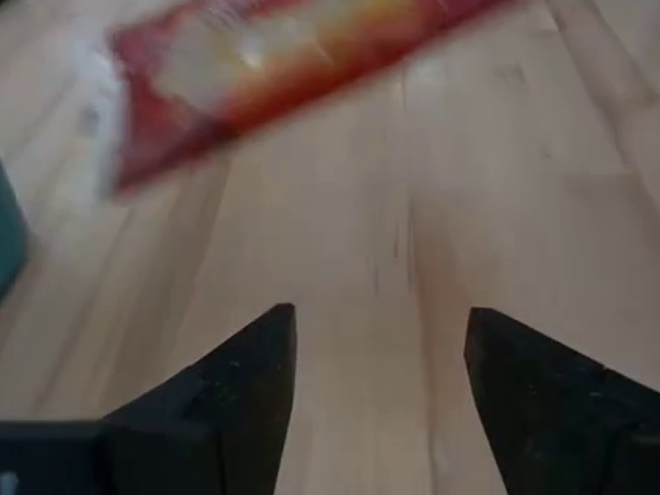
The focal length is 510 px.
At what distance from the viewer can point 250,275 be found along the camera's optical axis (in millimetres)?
262

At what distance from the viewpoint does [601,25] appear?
43.3 cm

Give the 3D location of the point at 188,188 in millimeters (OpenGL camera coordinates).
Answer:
(-86, 36, -309)

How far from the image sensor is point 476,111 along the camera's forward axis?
0.353 metres

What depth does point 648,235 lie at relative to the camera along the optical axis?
0.885ft

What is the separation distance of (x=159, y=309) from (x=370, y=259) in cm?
10.8

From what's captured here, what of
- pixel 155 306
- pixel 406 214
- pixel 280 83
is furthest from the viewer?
pixel 406 214

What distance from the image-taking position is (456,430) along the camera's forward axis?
204 millimetres

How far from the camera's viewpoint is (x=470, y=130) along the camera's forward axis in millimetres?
338

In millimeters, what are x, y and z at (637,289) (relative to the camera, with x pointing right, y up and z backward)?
(153, -21, -245)

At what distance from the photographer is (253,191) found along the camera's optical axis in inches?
12.03

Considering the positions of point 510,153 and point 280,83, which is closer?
point 280,83

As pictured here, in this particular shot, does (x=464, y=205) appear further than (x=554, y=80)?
No

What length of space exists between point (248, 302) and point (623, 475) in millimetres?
208

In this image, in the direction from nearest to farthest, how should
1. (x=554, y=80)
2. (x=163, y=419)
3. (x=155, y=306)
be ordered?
(x=163, y=419) → (x=155, y=306) → (x=554, y=80)

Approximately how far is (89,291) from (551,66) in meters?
0.363

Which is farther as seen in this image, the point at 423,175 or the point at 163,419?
the point at 423,175

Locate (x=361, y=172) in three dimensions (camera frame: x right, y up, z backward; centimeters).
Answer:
(1.9, 4.6, -31.3)

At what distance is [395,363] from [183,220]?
0.146 meters

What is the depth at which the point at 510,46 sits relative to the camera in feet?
1.354

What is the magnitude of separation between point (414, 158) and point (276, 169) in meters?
0.087

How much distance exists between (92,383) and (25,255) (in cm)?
9.3

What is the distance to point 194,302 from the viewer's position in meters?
0.252
